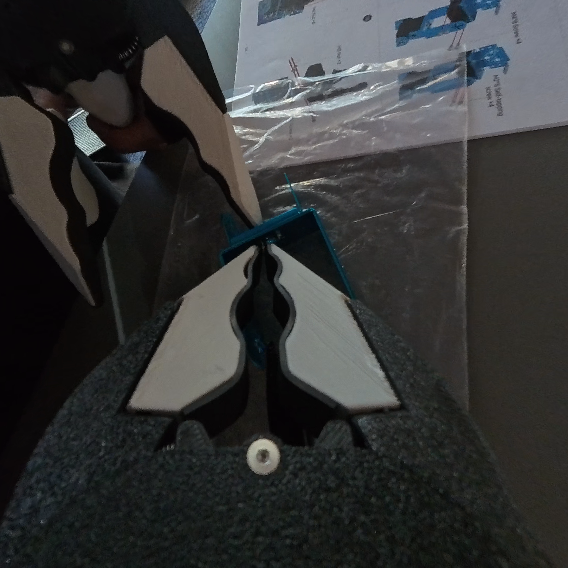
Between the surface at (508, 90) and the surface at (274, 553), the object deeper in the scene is the surface at (508, 90).
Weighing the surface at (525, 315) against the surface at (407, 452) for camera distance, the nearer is the surface at (407, 452).
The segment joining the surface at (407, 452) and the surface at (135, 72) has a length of 194 millimeters.
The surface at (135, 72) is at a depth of 139 millimeters.
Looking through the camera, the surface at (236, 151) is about 141 millimeters away.
